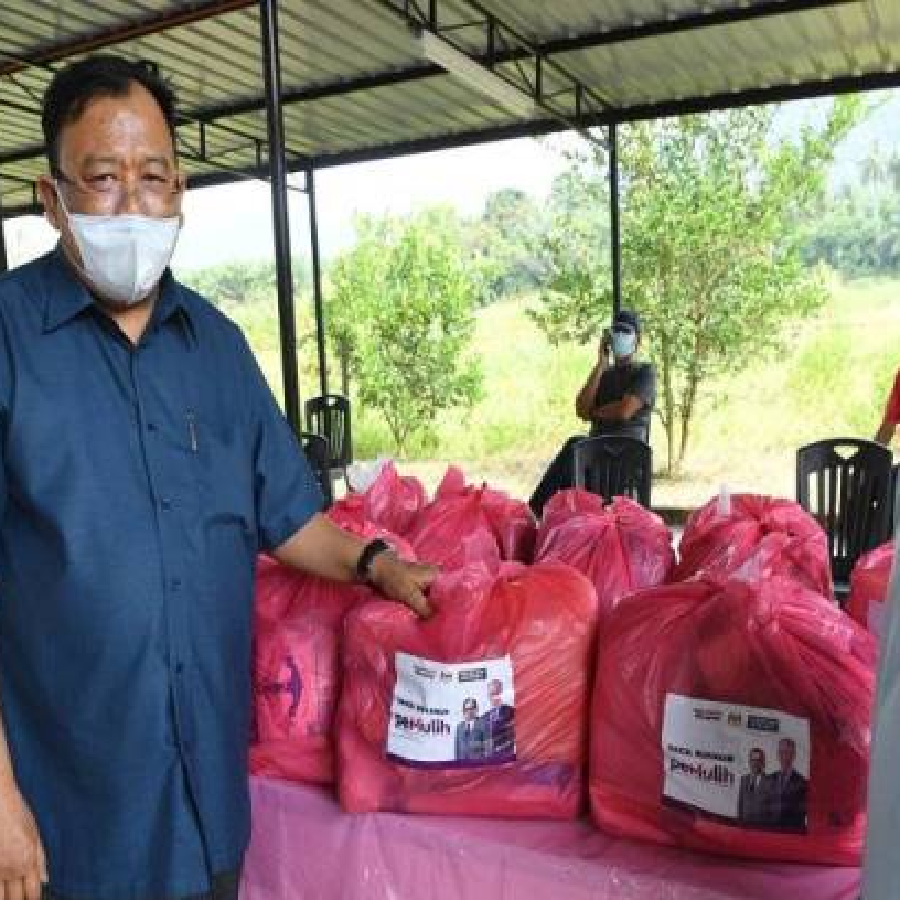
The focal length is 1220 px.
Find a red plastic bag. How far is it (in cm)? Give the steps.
Pixel: (733, 722)
Edge pixels: (603, 634), (863, 808)
Apparent size = √((863 − 603)² + (808 − 634)²) = 313 px
True size ≈ 36.5 cm
Distance = focal length × true size / apparent size = 1220 × 36.5 / 313 = 142.3 cm
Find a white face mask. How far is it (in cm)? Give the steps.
Pixel: (124, 252)
Edge pixels: (71, 232), (168, 263)
Apparent size = √((168 − 71)² + (263 − 232)²) = 102 px
True size ≈ 12.2 cm
Distance = focal length × true size / apparent size = 1220 × 12.2 / 102 = 145.9 cm
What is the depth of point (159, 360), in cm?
151.1
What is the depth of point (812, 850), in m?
1.415
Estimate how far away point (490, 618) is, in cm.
155.8
